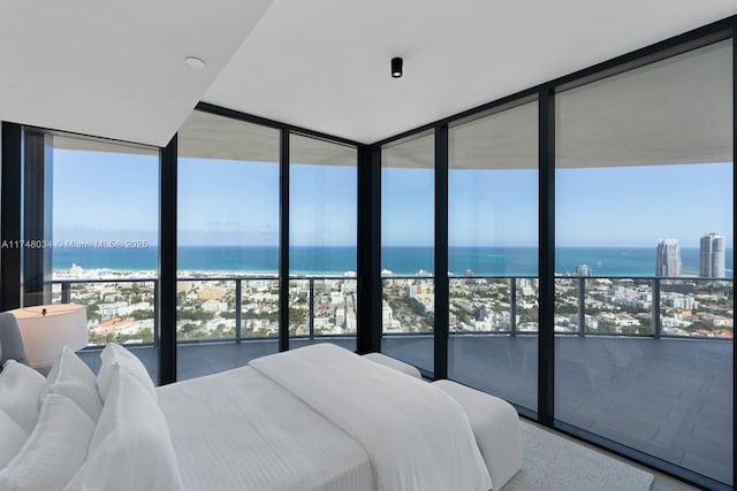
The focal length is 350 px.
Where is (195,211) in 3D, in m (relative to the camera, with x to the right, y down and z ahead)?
(-1.63, -0.32, 3.28)

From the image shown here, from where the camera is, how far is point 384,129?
3.94 meters

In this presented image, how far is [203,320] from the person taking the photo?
3342mm

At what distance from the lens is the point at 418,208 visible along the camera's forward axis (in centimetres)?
405

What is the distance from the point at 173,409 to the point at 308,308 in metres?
2.26

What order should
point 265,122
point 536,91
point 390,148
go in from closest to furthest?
point 536,91, point 265,122, point 390,148

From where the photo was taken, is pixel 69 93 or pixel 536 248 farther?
pixel 536 248

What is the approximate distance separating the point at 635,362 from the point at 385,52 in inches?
109

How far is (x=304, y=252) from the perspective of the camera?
4062 mm

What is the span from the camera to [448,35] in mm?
2164

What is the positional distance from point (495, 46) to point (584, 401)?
266 cm

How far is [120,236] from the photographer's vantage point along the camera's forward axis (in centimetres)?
297

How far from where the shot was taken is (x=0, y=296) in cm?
249

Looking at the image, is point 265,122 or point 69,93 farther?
point 265,122

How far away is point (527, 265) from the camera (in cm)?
304

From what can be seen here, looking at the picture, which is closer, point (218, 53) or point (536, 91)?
point (218, 53)

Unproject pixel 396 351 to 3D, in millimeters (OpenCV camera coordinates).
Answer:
(347, 1302, 4293)

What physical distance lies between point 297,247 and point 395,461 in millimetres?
2802

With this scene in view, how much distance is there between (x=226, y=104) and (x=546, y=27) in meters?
2.62

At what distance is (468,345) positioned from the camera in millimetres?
3545

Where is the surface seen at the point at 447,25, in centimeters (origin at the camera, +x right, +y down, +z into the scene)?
(47, -131, 208)

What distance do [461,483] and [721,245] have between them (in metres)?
2.09

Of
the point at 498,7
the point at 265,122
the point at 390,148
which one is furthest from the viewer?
the point at 390,148
